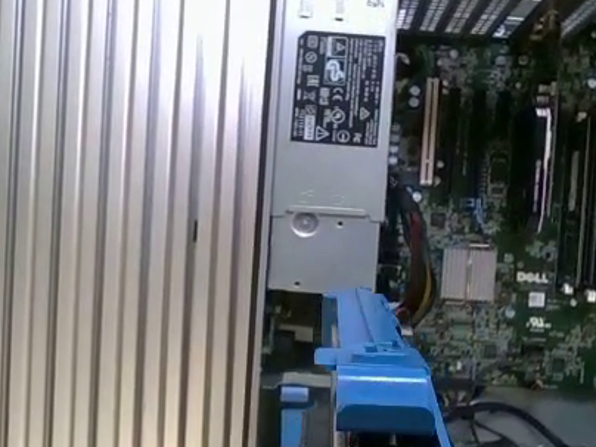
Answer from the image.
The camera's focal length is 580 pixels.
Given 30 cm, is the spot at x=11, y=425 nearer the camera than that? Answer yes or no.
No.

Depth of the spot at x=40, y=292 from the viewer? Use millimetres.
Maybe 515 mm.

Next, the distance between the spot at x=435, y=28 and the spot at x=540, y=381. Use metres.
Around 0.300 m, point to point.

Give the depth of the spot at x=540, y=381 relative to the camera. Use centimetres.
Maybe 46.4 cm.

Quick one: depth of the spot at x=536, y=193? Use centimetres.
I'd say 40.0 cm.

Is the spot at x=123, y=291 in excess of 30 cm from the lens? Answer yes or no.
Yes.

